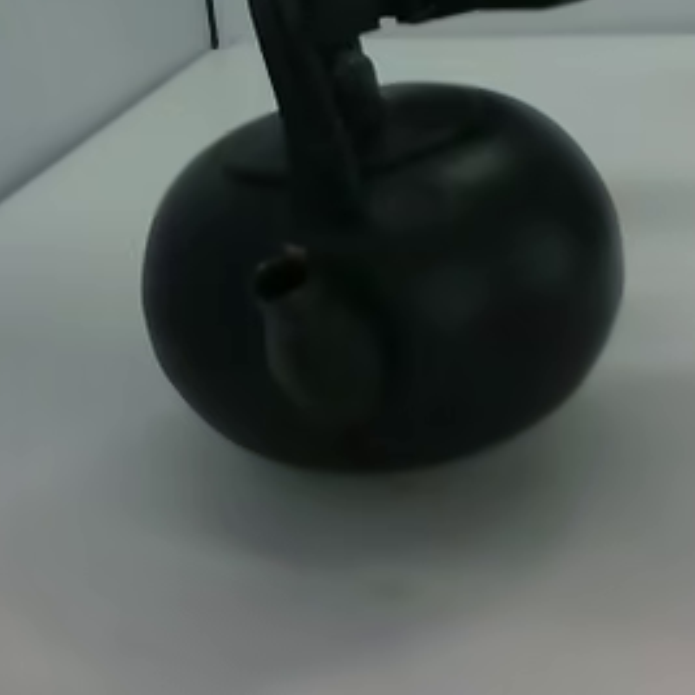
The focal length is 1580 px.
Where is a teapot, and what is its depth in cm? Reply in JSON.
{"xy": [381, 290], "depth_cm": 40.1}
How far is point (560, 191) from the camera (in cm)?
42.0
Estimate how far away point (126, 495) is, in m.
0.48
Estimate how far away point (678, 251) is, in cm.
57.6
